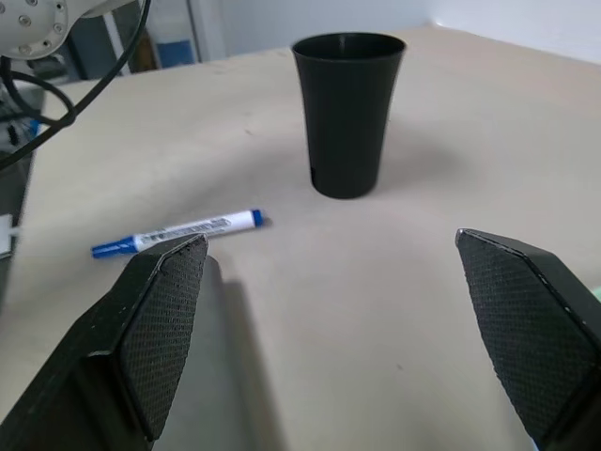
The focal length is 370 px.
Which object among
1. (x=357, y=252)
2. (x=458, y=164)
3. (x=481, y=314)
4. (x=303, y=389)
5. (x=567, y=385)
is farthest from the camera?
(x=458, y=164)

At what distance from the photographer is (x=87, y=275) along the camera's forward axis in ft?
0.84

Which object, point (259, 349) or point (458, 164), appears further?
point (458, 164)

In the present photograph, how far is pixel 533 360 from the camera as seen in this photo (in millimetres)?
68

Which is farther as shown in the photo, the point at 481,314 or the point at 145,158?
the point at 145,158

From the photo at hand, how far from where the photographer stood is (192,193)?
326 mm

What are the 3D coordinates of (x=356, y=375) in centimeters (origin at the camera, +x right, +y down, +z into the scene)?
(3.2, 7.7, 18.9)

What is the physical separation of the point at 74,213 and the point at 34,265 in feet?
0.20

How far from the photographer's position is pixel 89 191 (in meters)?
0.34

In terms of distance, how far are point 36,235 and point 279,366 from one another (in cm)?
23.4

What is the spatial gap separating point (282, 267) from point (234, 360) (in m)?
0.07

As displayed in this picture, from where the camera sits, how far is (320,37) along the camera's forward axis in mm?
286

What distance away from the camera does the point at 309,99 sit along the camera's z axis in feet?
0.85

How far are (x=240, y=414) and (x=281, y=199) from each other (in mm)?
178

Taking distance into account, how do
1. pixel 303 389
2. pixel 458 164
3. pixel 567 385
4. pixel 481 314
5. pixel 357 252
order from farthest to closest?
pixel 458 164, pixel 357 252, pixel 303 389, pixel 481 314, pixel 567 385

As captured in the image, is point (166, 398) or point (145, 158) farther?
point (145, 158)

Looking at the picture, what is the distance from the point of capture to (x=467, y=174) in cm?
31.9

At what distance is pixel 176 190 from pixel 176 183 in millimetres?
11

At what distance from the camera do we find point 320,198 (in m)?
0.31

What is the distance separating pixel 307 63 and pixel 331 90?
23 mm

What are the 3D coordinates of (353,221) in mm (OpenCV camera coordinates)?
(45, -4, 284)

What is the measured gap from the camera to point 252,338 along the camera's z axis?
0.21 m

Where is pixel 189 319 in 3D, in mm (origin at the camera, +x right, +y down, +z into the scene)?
(-25, 22, 88)
